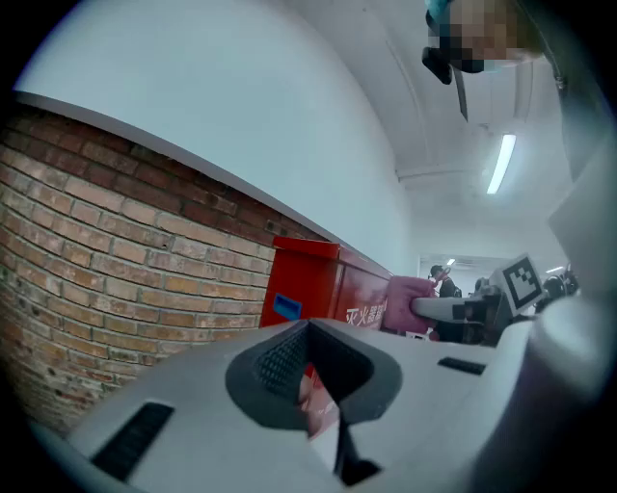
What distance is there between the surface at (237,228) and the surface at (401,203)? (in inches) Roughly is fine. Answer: 88in.
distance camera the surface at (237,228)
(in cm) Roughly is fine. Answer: 50cm.
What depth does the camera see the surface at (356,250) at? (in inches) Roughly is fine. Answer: 35in.
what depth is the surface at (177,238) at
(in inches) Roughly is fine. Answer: 14in.
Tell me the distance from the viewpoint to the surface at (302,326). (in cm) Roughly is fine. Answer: 10cm.
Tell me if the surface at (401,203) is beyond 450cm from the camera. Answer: No.
